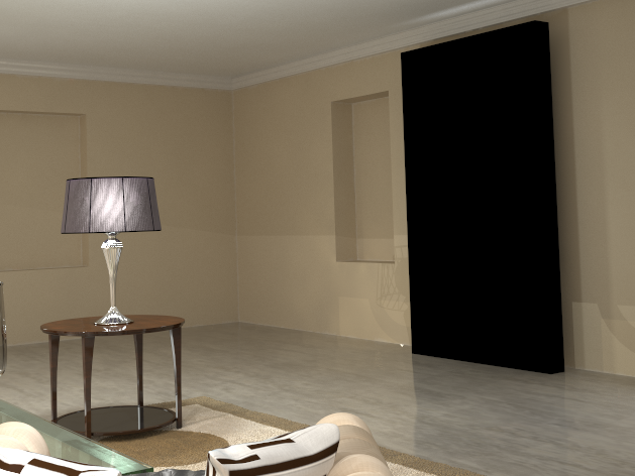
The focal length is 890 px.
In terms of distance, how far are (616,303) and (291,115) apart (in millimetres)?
3456

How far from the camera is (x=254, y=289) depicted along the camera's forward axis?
8418 millimetres

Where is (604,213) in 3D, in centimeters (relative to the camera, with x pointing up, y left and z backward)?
(15, -171, -549)

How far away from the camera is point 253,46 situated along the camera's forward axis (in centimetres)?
707

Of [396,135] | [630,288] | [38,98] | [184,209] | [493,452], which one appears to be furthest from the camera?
[184,209]

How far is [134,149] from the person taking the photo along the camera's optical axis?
7.94m

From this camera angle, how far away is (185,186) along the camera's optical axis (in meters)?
8.27

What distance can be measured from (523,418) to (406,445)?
30.1 inches

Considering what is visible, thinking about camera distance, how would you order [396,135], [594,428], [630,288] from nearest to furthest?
[594,428], [630,288], [396,135]

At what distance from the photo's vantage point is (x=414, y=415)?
446 centimetres

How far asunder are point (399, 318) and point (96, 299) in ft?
8.75

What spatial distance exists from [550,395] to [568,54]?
213cm

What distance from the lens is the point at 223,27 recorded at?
6.32m

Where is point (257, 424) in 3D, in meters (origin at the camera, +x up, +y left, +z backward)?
(-0.88, 0.28, -4.29)

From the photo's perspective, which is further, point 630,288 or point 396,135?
point 396,135

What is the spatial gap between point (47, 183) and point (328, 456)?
6488mm

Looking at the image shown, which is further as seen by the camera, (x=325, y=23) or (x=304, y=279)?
(x=304, y=279)

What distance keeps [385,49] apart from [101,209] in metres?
3.48

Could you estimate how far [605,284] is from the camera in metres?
5.51

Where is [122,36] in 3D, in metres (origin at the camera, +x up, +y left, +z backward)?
(1.50, 1.45, -6.49)

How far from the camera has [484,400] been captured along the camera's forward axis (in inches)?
189

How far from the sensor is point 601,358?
5.56 meters

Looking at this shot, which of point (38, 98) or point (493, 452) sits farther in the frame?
point (38, 98)
